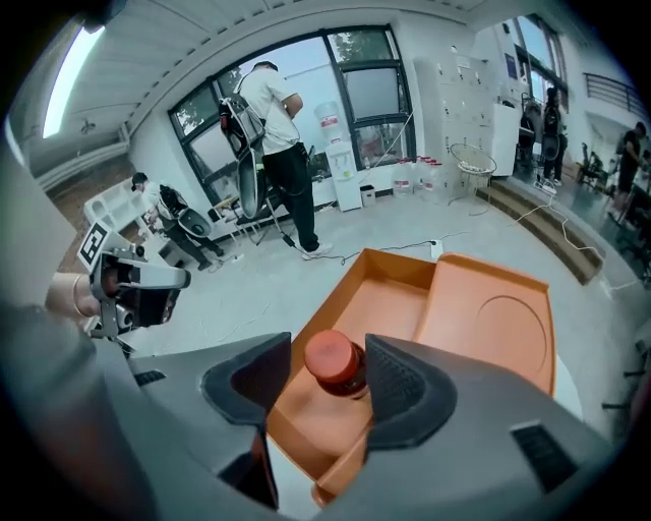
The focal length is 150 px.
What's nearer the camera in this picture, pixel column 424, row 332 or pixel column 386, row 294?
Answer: Pixel column 424, row 332 sits closer.
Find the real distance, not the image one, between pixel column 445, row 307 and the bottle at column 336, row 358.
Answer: It's about 110 mm.
